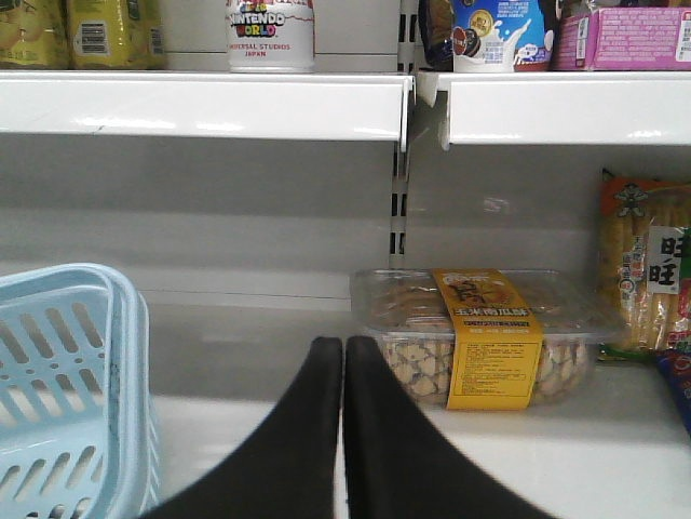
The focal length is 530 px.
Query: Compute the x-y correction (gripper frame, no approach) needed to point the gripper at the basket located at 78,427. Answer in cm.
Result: Left 22.8 cm; down 24.6 cm
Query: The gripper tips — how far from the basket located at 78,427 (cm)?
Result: 43.6 cm
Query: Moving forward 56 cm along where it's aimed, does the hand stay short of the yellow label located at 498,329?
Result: No
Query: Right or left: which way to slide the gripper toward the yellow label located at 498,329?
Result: Right
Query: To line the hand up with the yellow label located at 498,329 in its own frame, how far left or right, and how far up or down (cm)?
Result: Right 13.0 cm; down 15.8 cm
